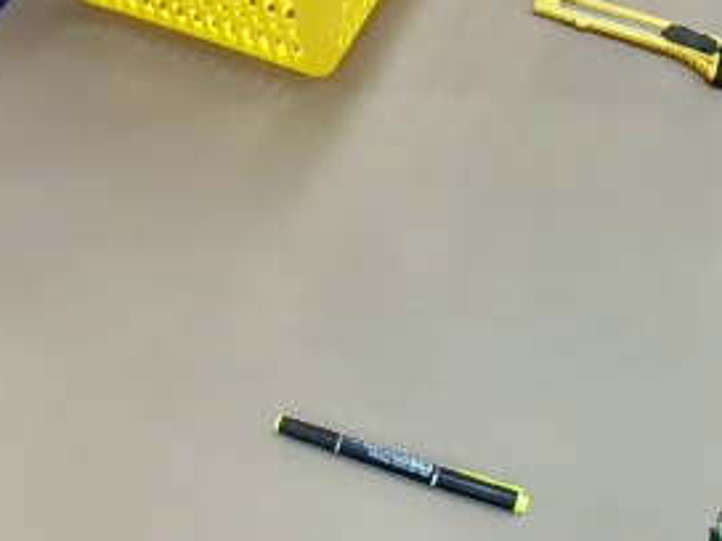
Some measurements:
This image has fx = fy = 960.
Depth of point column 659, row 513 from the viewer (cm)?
From the viewpoint of this photo, point column 659, row 513 is 46.8 cm away.
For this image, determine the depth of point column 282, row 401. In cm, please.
Along the camera's viewing axis, point column 282, row 401 is 49.9 cm out.
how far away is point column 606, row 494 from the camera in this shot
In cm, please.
The depth at point column 606, row 494 is 47.3 cm.
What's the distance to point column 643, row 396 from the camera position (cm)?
Point column 643, row 396 sits 49.6 cm from the camera.
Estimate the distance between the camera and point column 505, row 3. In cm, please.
Point column 505, row 3 sits 61.7 cm from the camera.
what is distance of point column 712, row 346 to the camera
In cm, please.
The camera is separated from point column 712, row 346 by 50.9 cm.
